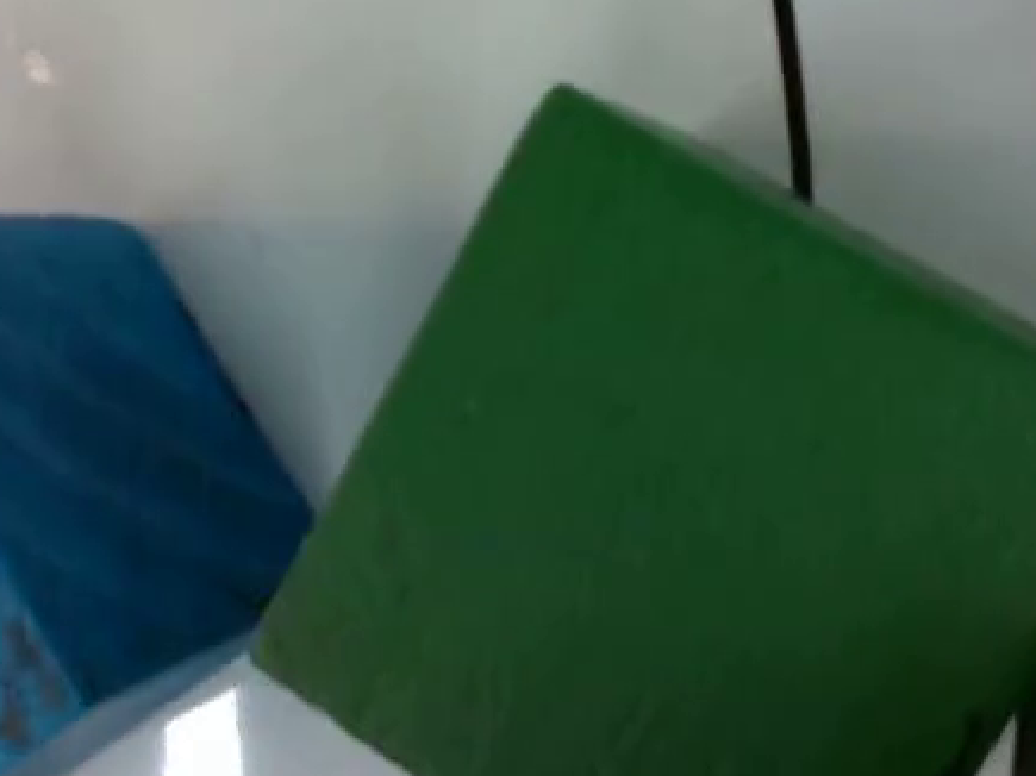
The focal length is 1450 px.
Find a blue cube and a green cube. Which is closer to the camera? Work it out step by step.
Blue cube: at (15, 474), depth ≈ 12.7 cm
Green cube: at (706, 501), depth ≈ 9.5 cm
Depths: 9.5 < 12.7
Closer to the camera: green cube
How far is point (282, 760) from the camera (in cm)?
17.1
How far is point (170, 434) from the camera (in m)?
0.153
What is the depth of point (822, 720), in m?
0.093
